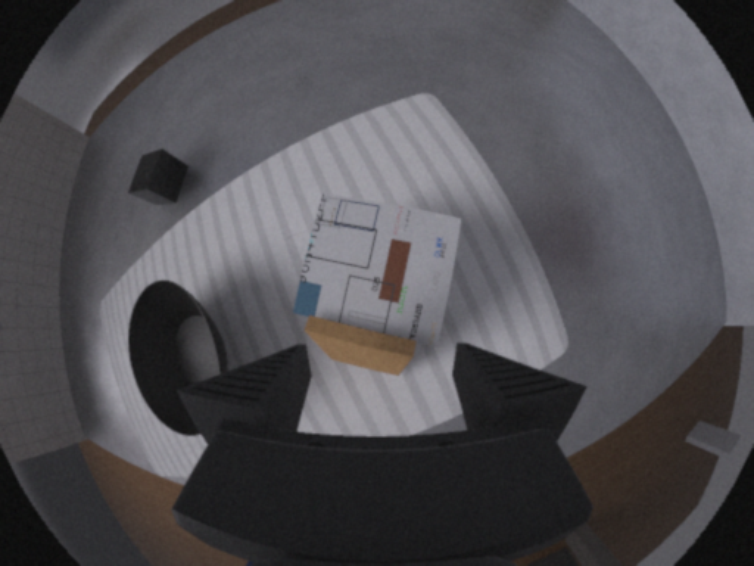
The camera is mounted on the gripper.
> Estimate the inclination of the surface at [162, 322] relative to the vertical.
36°.
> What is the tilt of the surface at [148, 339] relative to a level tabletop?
57°.
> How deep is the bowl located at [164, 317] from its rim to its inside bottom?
2.1 inches.
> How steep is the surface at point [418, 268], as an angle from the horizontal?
0°.
